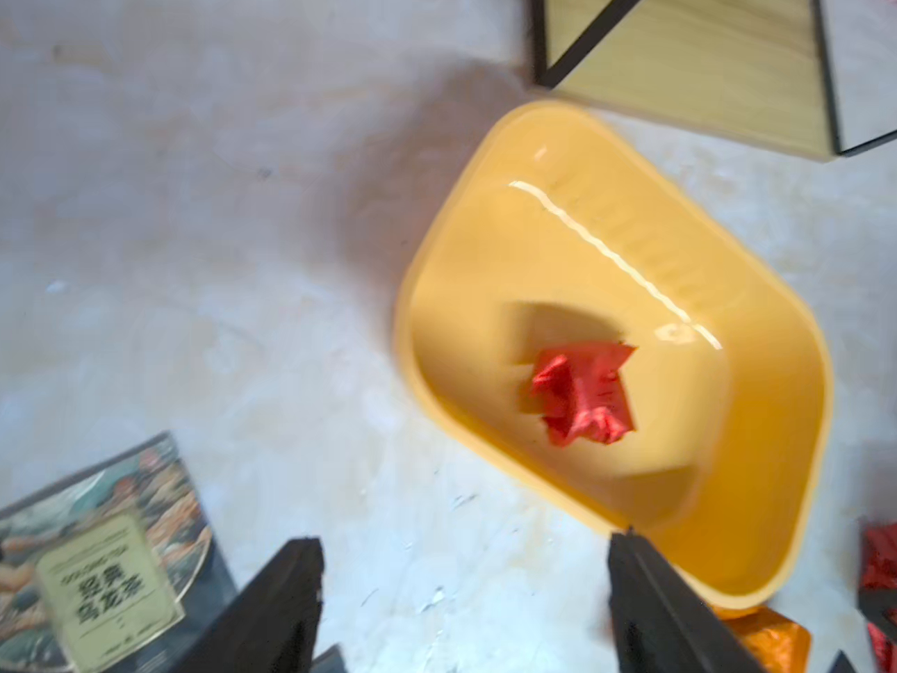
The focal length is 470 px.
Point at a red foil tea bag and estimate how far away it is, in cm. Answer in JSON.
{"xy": [579, 386], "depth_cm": 25.0}
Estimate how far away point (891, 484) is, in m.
0.37
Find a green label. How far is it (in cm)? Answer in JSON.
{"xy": [102, 577], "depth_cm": 19.2}
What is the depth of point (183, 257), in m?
0.22
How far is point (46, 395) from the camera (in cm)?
19.5
